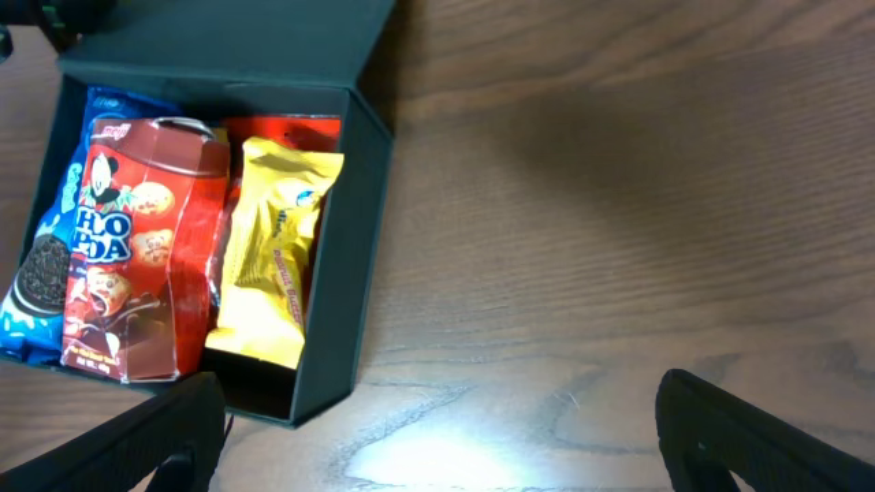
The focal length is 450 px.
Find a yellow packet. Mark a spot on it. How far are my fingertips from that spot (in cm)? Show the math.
Where the fingertips would meet: pixel (432, 407), depth ≈ 9.5 cm
Yellow packet: pixel (290, 176), depth ≈ 23.2 cm
Ahead = object depth - fingertip depth = 23.2 - 9.5 = 13.7 cm
Right of the fingertips ≈ -7.5 cm
Down from the fingertips ≈ -7.0 cm
Distance = √(ahead² + right² + down²) = √(13.7² + (-7.5)² + (-7.0)²) = 17.1 cm
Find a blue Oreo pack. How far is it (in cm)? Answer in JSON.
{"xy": [32, 315], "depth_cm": 24.6}
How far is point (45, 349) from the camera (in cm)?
24.8
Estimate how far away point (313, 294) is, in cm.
22.4
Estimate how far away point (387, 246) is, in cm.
30.6
